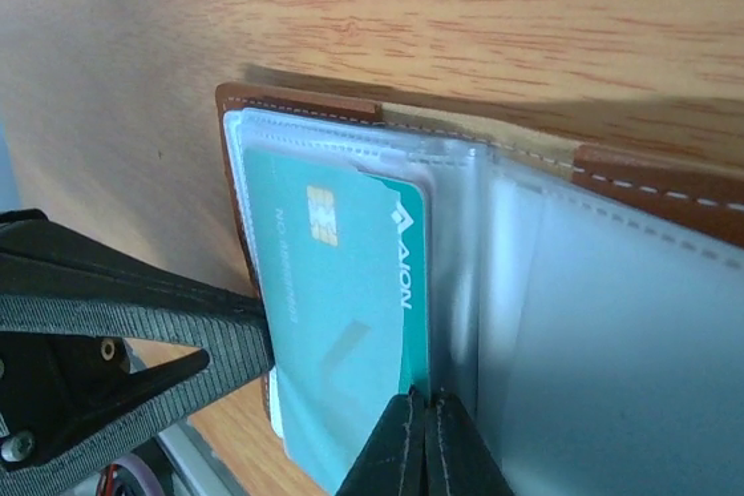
> Two claims: the wallet seen at x=633, y=321 is to the left of the teal credit card seen at x=340, y=233, or the wallet seen at x=633, y=321 is to the right of the teal credit card seen at x=340, y=233, from the camera's view. Which direction appears in the true claim: right or left?
right
> If this photo were mirrored left-to-right, would the wallet seen at x=633, y=321 then appear to the right of the teal credit card seen at x=340, y=233?
no
